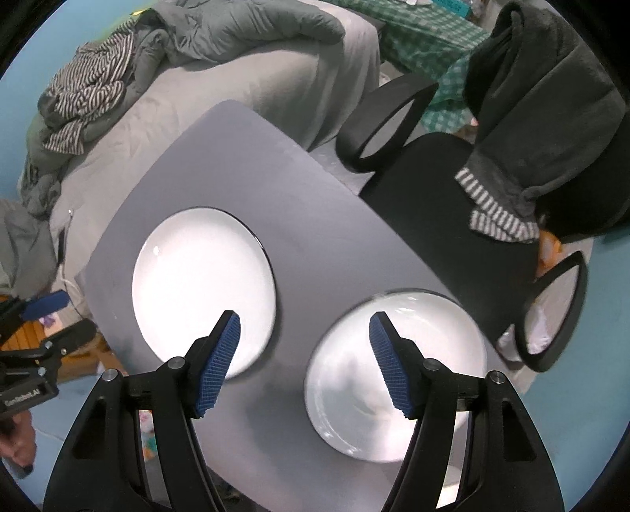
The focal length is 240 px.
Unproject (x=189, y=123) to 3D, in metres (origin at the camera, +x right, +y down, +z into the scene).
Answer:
(-0.343, -0.388, 0.571)

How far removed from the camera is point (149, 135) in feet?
1.920

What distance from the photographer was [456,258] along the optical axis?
0.441 m

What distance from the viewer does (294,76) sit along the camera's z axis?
1.959 feet

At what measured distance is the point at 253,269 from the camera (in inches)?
8.63

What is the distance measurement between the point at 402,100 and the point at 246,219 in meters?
0.321

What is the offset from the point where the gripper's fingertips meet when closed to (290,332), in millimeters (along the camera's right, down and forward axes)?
(-17, 41, 106)

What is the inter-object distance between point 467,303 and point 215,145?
54.1 centimetres

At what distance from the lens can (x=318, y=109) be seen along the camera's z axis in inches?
31.01

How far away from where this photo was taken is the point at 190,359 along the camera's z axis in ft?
0.260

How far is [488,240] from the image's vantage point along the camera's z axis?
43.3 cm

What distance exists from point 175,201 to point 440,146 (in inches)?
21.62

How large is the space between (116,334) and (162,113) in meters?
0.697

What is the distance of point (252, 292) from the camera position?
223 millimetres

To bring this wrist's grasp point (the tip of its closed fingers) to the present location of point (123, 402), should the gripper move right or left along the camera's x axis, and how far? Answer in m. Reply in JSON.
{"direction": "left", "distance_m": 0.064}

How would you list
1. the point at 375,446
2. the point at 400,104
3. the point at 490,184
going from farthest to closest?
1. the point at 490,184
2. the point at 400,104
3. the point at 375,446

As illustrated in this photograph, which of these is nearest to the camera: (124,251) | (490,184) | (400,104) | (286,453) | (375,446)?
(375,446)

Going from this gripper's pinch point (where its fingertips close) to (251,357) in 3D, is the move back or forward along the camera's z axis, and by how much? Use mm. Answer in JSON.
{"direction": "forward", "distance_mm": 73}

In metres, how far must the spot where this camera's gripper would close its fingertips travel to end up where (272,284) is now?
0.083

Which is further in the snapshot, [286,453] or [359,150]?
[359,150]

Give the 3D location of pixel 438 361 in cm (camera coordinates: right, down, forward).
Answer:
(4.9, 4.0, 7.5)

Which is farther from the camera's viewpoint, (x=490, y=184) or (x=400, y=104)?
(x=490, y=184)

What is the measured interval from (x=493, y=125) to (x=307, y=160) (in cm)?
45.2

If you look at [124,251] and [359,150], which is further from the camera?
[359,150]

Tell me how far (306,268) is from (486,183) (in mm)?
487

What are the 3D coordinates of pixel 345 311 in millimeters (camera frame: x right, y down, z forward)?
(39, 55, 233)

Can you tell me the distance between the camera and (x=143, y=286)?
230 mm
